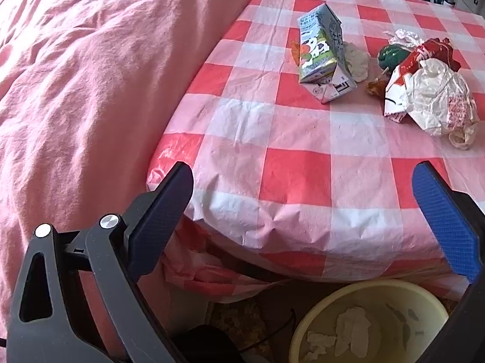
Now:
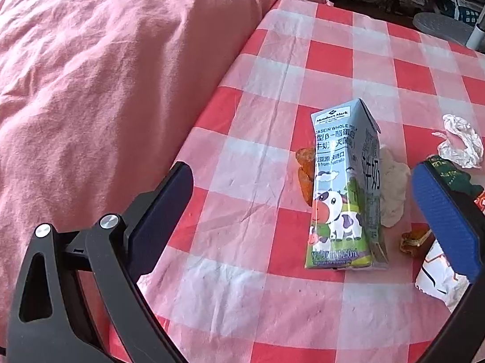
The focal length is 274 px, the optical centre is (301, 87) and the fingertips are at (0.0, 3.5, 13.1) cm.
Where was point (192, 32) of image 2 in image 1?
out of view
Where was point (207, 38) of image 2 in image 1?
out of view
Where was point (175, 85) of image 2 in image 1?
[207, 16]
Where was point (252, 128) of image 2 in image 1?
[259, 38]
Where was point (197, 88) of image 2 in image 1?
[221, 20]
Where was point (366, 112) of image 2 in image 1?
[330, 10]
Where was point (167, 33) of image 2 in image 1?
out of view
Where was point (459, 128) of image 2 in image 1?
[409, 36]
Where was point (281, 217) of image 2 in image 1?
[283, 77]
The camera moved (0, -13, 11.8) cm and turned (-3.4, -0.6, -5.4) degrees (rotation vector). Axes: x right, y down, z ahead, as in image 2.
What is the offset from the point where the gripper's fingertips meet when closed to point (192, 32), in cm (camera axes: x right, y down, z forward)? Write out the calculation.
Same point in image 1: out of view, so can't triangulate
Depth ≈ 26.9 cm
Right of the camera ≈ -11.4 cm
Down from the camera ≈ -5.8 cm
Offset = (right, down, depth) - fingertips = (-11.4, -5.8, 26.9) - (0.0, 3.5, 13.1) = (-11.4, -9.3, 13.8) cm
Between the fingers? no
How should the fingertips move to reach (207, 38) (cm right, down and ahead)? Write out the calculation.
Same point in image 1: out of view, so can't triangulate
Depth ≈ 28.3 cm
Right of the camera ≈ -10.2 cm
Down from the camera ≈ -5.4 cm
Offset = (right, down, depth) - fingertips = (-10.2, -5.4, 28.3) - (0.0, 3.5, 13.1) = (-10.2, -8.9, 15.2) cm
Between the fingers? no
